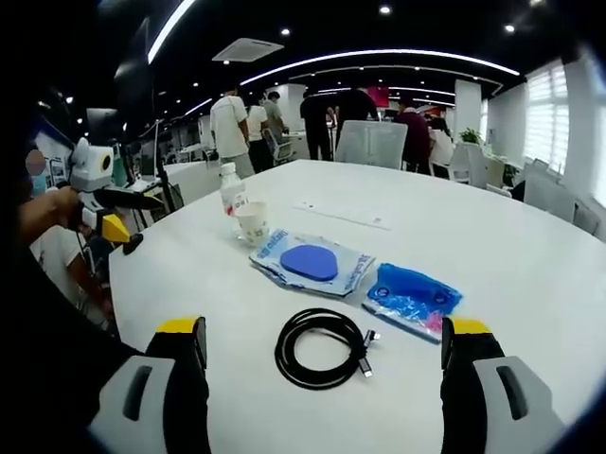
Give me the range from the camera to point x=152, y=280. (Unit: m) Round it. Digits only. 0.34
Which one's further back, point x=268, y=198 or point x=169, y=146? point x=169, y=146
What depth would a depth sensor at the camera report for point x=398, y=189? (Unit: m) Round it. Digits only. 0.71
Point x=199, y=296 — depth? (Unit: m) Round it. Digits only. 0.31
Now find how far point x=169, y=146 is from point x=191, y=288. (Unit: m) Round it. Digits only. 6.02
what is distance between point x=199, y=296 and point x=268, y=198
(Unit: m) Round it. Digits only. 0.45
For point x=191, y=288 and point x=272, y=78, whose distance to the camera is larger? point x=272, y=78
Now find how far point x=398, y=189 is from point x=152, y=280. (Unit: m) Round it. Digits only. 0.83
